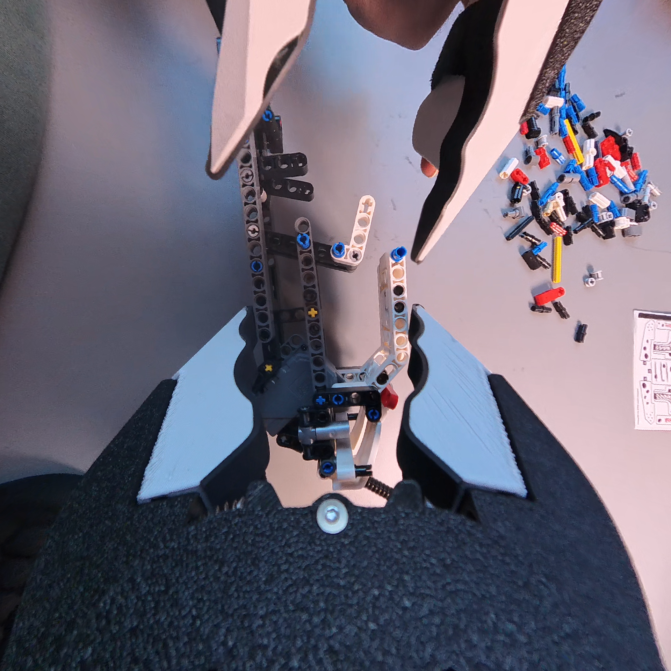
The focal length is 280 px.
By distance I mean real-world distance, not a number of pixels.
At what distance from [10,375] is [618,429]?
44.2 centimetres

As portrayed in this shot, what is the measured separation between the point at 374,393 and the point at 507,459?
0.069 meters

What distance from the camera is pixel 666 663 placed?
0.248 meters

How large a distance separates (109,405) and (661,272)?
464 mm

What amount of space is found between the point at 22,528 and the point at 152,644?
0.562 feet

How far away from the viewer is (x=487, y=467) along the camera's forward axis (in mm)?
64

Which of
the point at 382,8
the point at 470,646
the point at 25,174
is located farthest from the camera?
the point at 25,174

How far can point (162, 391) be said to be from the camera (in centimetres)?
8.4

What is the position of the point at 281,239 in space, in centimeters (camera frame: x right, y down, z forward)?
(-2.7, -4.7, 14.0)

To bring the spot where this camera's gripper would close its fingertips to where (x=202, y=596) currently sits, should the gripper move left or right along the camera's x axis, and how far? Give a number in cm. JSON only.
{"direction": "left", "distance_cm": 2.0}

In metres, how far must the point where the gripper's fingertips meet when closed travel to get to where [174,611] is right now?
0.126

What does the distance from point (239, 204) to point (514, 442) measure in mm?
196

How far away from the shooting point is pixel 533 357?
232 mm

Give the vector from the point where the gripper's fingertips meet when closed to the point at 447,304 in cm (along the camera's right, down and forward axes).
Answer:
(8.6, -0.9, 6.4)

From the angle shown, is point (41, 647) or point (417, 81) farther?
point (417, 81)

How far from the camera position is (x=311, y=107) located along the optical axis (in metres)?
0.200

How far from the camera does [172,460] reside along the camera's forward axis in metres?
0.065

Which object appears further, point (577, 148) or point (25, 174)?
point (577, 148)

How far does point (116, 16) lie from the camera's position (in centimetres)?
17.5

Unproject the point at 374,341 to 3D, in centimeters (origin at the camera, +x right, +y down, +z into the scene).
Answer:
(2.8, 0.5, 20.3)

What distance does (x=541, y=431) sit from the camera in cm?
7.2

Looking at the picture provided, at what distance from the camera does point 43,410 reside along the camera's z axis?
0.158 meters

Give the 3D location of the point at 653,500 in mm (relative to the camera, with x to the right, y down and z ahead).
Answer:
(285, 148, 252)

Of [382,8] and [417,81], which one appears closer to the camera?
[382,8]

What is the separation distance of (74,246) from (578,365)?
0.377 meters

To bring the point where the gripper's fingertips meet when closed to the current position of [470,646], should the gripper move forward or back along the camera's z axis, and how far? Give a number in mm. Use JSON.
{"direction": "back", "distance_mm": 114}

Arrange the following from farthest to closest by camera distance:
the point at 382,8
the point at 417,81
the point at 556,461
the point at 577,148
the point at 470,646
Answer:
1. the point at 577,148
2. the point at 417,81
3. the point at 382,8
4. the point at 556,461
5. the point at 470,646
